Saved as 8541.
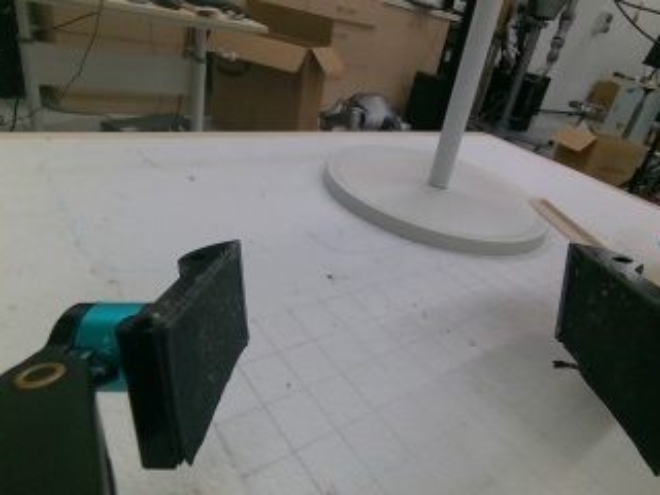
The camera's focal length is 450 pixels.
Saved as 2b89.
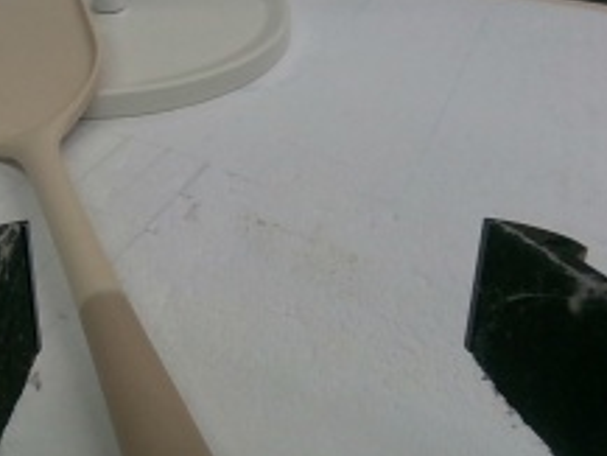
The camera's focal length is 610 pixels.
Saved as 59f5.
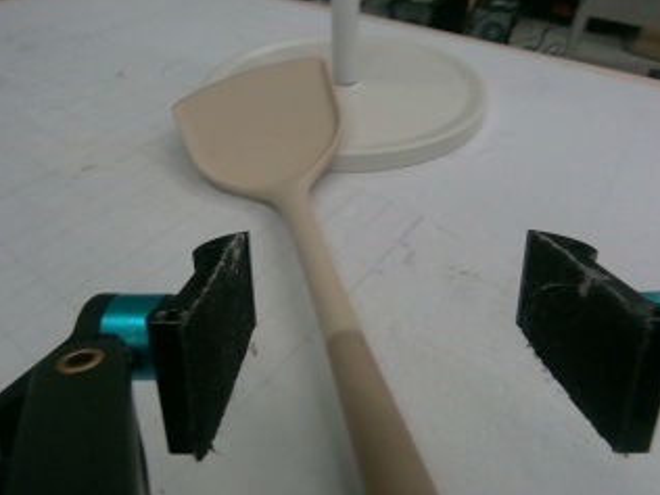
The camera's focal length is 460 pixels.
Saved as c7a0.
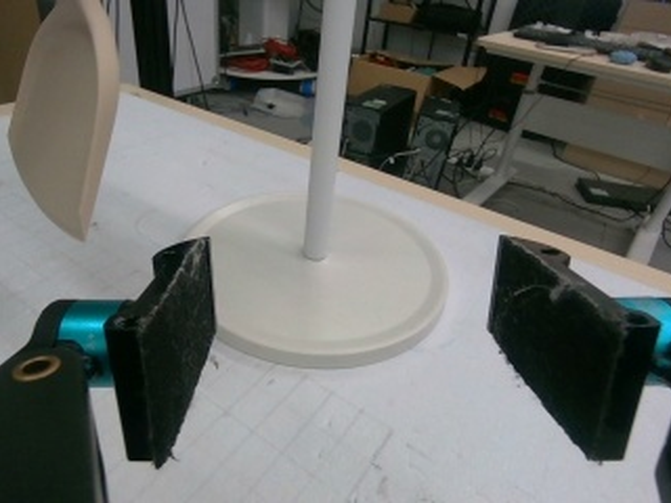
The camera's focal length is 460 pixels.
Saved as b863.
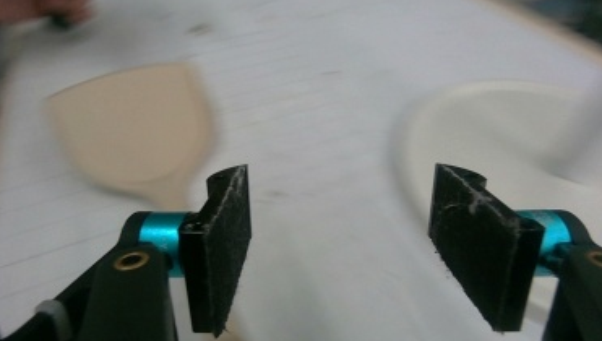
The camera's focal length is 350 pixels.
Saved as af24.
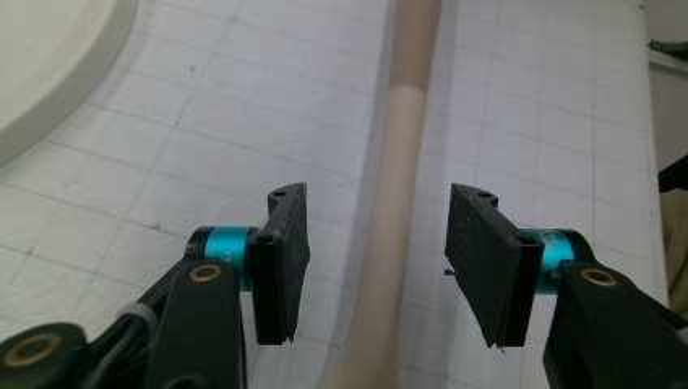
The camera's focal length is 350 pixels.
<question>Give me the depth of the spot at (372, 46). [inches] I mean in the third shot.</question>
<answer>roughly 15.3 inches</answer>
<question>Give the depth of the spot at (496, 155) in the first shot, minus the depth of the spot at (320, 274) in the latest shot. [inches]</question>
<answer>18.8 inches</answer>
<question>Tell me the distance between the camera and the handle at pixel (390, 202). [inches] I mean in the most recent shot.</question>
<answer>roughly 5.2 inches</answer>
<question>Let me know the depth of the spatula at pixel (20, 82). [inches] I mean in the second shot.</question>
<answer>roughly 10.0 inches</answer>
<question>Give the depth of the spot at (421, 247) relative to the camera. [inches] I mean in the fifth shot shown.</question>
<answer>roughly 7.6 inches</answer>
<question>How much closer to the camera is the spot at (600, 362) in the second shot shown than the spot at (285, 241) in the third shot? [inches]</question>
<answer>5.9 inches</answer>
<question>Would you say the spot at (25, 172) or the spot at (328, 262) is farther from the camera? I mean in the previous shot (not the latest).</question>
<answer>the spot at (25, 172)</answer>
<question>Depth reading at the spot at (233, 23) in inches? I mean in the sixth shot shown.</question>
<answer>roughly 6.2 inches</answer>
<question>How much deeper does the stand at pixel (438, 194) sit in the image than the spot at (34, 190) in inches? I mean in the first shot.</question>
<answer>roughly 3.7 inches</answer>
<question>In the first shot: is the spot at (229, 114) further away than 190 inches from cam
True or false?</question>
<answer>false</answer>
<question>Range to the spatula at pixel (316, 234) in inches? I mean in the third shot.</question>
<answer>roughly 8.5 inches</answer>
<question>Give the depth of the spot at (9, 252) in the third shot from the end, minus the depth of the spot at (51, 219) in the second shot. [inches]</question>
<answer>5.4 inches</answer>
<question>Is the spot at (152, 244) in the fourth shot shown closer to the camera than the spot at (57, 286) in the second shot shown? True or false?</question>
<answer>false</answer>
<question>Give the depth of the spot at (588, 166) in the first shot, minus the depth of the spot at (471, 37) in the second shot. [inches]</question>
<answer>87.3 inches</answer>
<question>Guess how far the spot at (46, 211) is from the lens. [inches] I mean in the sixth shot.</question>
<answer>roughly 4.9 inches</answer>
